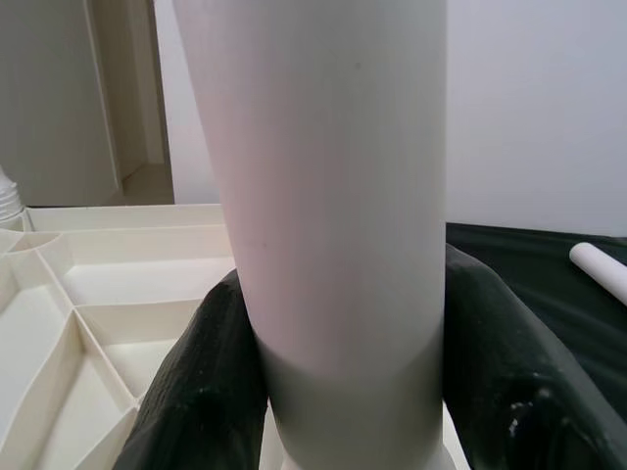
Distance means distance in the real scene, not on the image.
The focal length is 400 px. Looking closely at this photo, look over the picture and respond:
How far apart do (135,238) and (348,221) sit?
0.31 metres

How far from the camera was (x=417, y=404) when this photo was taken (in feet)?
0.22

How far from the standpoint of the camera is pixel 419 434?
72mm

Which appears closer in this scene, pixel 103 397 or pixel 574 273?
pixel 103 397

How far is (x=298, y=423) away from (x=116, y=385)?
0.564 ft

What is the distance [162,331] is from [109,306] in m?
0.04

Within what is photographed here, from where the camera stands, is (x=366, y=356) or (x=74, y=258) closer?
(x=366, y=356)

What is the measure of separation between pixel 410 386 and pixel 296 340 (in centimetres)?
2.1

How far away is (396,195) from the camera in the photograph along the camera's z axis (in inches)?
2.16

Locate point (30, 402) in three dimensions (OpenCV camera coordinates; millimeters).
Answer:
(-129, 78, 182)

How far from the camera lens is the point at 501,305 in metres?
0.06

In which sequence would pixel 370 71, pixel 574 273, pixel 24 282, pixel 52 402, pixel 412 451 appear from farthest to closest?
pixel 574 273 > pixel 24 282 > pixel 52 402 > pixel 412 451 > pixel 370 71

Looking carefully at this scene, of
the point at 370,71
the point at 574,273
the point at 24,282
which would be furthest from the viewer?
the point at 574,273

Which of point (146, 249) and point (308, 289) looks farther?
point (146, 249)

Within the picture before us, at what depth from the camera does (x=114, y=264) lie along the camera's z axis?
317 mm

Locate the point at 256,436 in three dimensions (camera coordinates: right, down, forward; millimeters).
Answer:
(-9, 34, 66)

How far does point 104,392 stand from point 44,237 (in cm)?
15.6

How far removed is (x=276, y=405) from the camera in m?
0.07

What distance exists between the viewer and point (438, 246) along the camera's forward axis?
0.06 meters

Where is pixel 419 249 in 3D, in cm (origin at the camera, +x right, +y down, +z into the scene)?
(1.6, 0.3, 5.9)

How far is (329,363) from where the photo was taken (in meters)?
0.06

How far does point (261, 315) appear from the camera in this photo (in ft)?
0.21
